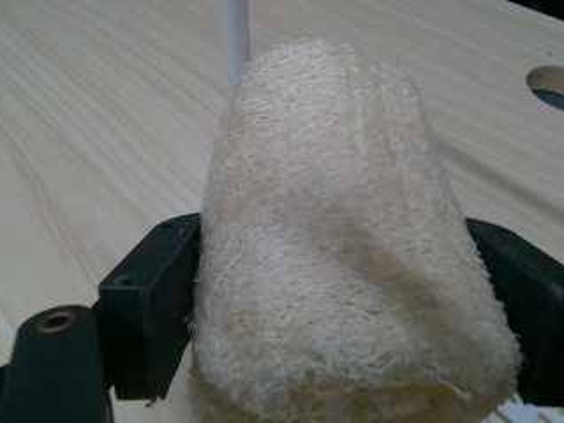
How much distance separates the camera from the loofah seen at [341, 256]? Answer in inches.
That's 2.6 inches.

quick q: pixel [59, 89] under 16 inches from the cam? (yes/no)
yes

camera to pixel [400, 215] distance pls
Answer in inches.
I'd say 2.8 inches.

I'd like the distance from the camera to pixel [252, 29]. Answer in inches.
Looks like 10.0 inches.

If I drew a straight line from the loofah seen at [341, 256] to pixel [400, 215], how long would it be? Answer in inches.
0.6 inches or so.

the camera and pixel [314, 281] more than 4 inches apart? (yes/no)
no

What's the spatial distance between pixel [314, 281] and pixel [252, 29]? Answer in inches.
9.2 inches

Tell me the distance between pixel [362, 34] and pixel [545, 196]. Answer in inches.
approx 6.0 inches

